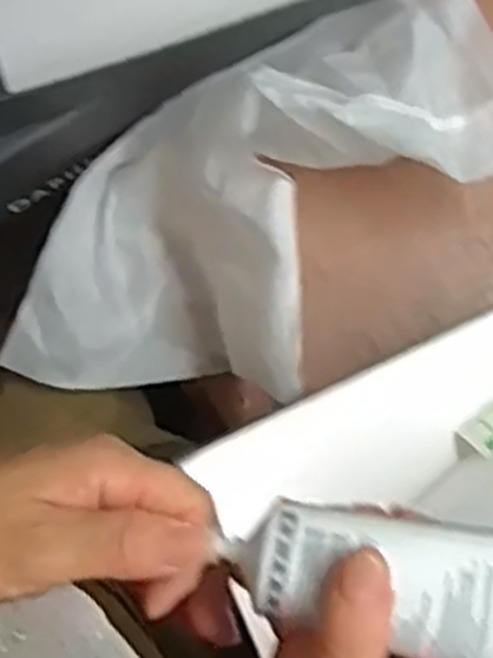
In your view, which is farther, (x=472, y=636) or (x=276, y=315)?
(x=276, y=315)

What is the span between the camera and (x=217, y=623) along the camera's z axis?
1.139ft

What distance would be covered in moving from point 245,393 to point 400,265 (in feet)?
0.390

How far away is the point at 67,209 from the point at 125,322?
72mm

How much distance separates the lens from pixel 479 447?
1.670 feet

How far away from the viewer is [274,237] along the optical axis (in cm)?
45.1

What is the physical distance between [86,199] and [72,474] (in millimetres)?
219

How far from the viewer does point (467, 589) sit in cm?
30.2

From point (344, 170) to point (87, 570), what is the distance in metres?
0.291

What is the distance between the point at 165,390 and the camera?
1.775ft

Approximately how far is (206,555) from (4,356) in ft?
0.772

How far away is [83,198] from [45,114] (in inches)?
2.36

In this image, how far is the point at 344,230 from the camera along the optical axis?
0.519 meters

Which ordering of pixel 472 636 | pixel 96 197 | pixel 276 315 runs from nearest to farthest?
pixel 472 636 < pixel 276 315 < pixel 96 197

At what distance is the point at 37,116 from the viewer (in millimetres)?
455

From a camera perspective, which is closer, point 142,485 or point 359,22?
point 142,485

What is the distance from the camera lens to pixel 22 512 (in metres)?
0.315

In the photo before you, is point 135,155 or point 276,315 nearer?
point 276,315

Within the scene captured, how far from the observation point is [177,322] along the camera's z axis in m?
0.532

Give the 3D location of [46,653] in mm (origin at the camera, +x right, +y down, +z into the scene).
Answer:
(-59, 95, 287)

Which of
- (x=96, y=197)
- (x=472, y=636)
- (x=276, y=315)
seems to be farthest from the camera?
(x=96, y=197)

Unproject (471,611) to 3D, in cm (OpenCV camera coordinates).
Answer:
(7.3, 9.0, 30.1)

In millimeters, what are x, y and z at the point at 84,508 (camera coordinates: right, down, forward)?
(-55, 60, 322)
